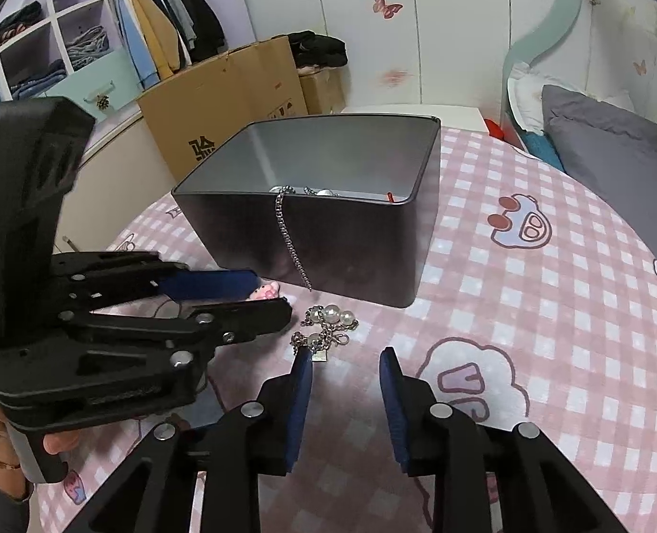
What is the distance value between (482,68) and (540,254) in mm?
1248

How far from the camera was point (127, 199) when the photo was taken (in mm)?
797

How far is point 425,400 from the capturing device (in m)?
0.080

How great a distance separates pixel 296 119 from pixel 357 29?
1.204 m

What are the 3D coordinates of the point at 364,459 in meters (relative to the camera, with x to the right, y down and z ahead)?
(0.014, 0.080, 0.104)

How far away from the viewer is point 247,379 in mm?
140

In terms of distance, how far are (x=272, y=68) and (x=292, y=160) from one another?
72.2 centimetres

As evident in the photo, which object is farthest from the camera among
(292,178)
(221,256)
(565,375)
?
(292,178)

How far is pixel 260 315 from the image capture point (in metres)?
0.135

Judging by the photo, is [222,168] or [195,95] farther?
[195,95]

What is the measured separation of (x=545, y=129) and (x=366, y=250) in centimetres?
106.1

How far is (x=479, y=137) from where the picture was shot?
0.821ft

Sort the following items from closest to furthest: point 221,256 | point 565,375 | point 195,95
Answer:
point 565,375 < point 221,256 < point 195,95

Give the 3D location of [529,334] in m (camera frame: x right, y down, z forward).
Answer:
(0.101, 0.033, 0.121)

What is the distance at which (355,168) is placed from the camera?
0.204 meters

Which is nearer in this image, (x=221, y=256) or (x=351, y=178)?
(x=221, y=256)

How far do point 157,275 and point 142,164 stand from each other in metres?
0.943

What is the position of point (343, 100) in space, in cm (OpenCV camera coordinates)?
(5.9, -77.9, 122.4)

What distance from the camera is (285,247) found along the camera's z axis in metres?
0.148

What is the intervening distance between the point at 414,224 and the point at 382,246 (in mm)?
16

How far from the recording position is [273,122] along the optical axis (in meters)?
0.196

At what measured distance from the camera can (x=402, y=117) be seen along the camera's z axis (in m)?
0.159
